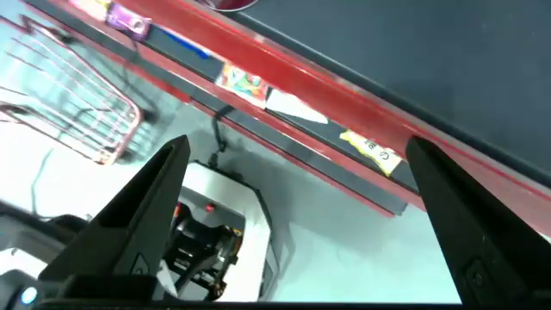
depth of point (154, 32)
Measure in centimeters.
67.2
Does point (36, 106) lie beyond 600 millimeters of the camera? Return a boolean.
True
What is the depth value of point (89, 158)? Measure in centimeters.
116.7
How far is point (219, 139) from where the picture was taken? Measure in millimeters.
1106
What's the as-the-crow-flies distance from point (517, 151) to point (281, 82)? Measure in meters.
0.179
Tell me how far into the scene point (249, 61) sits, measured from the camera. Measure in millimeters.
241
